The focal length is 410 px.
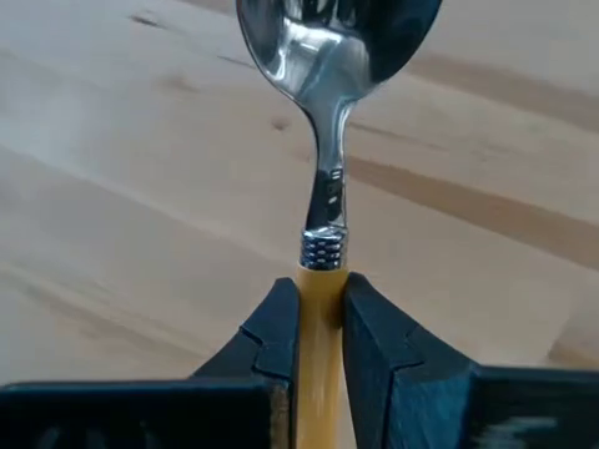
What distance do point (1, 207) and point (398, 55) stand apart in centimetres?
20.7

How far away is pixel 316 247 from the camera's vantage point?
97 mm

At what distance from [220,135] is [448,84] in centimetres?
9.1

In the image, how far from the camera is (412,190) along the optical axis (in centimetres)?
16.0

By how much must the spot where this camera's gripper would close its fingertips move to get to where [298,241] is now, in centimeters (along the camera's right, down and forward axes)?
(-0.5, -1.1, 6.2)

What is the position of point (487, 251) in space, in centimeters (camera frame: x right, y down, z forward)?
(7.2, 1.0, 15.9)

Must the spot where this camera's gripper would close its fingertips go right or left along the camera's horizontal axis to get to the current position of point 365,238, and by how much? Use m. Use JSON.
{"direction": "right", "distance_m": 0.022}

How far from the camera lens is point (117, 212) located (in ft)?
0.61

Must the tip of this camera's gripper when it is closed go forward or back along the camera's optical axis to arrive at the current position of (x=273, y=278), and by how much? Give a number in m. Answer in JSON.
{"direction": "forward", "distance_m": 0.067}

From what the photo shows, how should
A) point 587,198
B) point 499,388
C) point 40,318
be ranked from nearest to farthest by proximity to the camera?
point 499,388 < point 587,198 < point 40,318

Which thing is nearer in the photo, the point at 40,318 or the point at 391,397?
the point at 391,397

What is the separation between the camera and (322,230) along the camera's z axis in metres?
0.10

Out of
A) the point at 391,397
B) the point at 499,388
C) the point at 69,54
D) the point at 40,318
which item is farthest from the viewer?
the point at 40,318

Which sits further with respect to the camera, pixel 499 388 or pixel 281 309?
pixel 281 309

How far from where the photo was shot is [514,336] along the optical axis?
162 mm

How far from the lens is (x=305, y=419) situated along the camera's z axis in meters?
0.11

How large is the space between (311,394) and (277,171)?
0.304 ft

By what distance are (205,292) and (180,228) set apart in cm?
3.1

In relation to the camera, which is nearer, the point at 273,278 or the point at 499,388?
the point at 499,388

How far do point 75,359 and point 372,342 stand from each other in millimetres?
191

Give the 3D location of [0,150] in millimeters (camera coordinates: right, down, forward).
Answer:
(-149, -37, 192)

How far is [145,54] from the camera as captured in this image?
17.1 cm

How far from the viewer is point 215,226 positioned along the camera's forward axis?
0.583 ft

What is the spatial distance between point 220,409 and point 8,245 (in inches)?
8.67

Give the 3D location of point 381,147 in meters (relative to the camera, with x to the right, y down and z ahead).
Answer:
(0.031, -0.030, 0.159)

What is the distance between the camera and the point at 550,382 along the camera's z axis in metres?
0.04

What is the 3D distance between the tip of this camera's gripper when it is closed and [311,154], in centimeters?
7.2
